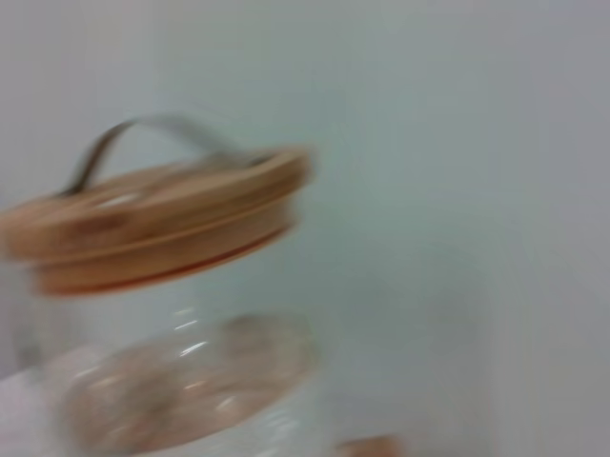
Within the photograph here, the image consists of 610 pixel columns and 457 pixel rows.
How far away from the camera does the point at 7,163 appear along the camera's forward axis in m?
0.735

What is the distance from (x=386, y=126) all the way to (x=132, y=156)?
0.927ft

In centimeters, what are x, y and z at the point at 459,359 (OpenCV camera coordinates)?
(11.0, 9.7, 43.3)

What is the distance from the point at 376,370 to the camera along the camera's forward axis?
48.1cm

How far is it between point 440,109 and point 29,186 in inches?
21.42

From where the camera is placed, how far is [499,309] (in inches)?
16.14

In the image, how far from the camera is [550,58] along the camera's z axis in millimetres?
351

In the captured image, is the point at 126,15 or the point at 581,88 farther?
the point at 126,15

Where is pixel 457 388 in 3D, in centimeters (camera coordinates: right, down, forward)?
(11.0, 12.0, 43.8)

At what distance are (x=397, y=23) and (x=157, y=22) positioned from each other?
0.231 metres

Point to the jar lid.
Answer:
[157, 220]

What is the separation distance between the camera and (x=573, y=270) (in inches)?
14.66

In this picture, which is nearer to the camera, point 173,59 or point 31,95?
point 173,59

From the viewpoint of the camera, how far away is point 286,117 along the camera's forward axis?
46.5 cm

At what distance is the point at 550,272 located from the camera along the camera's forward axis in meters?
0.382

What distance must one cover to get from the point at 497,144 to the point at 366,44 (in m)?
0.113

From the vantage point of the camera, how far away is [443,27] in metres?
0.382
